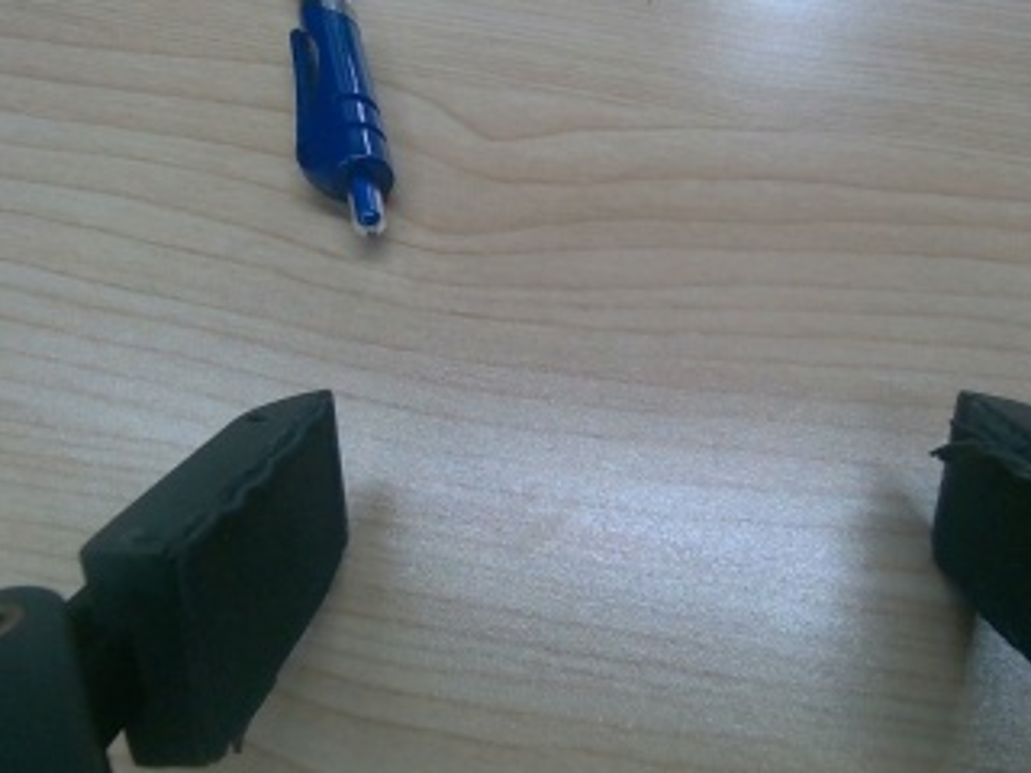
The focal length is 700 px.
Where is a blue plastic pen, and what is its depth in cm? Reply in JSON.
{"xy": [336, 111], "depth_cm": 12.7}
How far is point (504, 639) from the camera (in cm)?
9.5
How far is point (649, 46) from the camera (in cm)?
15.1
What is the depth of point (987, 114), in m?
0.14
